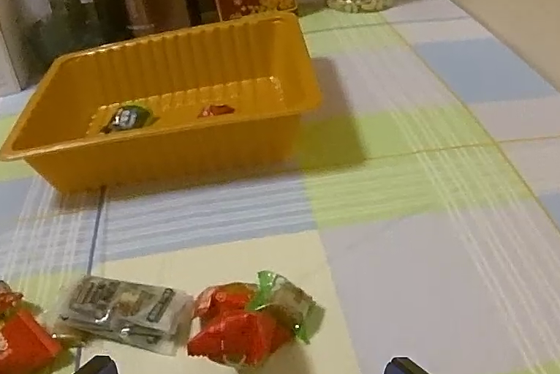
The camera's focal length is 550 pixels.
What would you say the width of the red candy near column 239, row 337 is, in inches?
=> Roughly 1.2 inches
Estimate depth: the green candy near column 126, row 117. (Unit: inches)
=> Roughly 20.4 inches
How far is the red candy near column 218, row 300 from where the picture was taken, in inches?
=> Roughly 12.9 inches
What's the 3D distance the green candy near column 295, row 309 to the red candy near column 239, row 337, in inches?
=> Roughly 1.9 inches
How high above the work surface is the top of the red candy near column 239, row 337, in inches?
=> Roughly 1.7 inches
